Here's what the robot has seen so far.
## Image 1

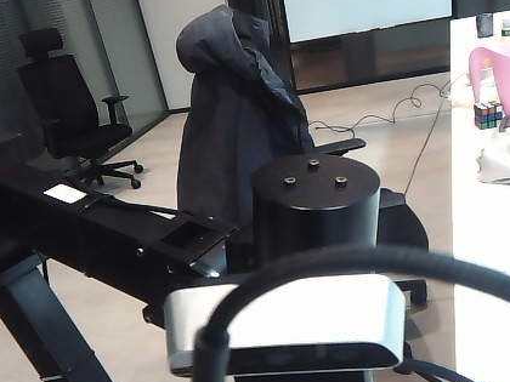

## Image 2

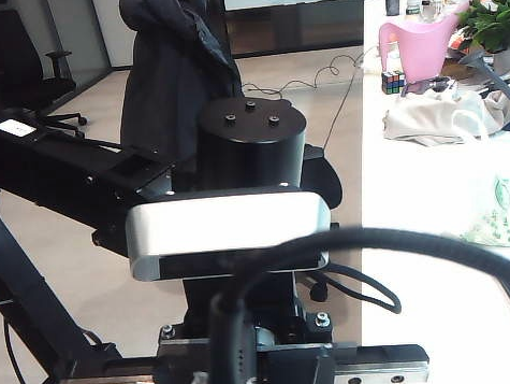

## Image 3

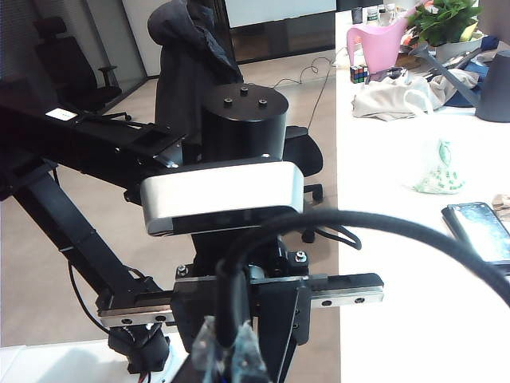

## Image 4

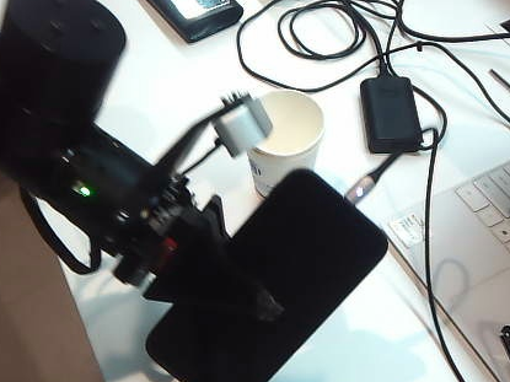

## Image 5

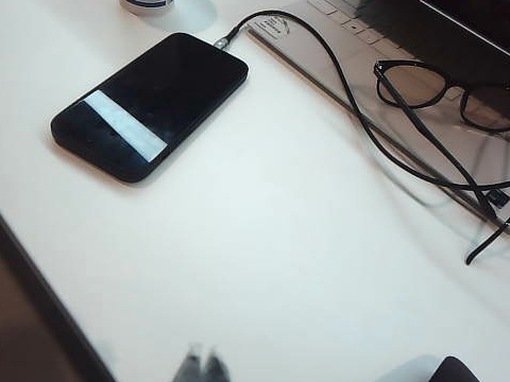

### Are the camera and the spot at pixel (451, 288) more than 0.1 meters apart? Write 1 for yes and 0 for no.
1

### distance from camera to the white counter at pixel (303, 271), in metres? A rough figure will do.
0.3 meters

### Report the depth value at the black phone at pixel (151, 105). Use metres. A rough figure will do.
0.4 meters

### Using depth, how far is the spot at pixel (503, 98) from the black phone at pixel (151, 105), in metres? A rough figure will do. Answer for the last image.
0.3 meters

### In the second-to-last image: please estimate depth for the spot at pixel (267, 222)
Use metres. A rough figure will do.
0.4 meters

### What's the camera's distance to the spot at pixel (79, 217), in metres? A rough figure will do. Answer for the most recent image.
0.3 meters

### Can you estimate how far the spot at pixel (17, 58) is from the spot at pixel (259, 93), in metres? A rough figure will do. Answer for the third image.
4.1 meters

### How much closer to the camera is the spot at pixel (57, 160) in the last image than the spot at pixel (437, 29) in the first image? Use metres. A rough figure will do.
4.5 meters

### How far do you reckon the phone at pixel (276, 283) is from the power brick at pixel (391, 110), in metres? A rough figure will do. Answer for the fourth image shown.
0.3 meters

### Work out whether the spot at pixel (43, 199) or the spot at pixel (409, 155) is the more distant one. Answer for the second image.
The spot at pixel (409, 155)

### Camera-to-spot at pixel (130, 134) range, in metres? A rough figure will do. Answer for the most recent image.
0.3 meters

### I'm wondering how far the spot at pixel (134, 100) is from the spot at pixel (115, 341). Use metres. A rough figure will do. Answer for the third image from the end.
4.8 meters

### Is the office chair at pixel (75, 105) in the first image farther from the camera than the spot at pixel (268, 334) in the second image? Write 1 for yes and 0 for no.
1

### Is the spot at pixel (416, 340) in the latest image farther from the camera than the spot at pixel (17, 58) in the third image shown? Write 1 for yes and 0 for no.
0

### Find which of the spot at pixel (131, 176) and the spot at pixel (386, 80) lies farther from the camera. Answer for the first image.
The spot at pixel (386, 80)

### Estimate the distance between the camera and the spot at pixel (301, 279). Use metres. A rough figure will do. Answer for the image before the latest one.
0.4 meters

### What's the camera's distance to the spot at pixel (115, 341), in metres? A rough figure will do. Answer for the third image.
0.5 meters

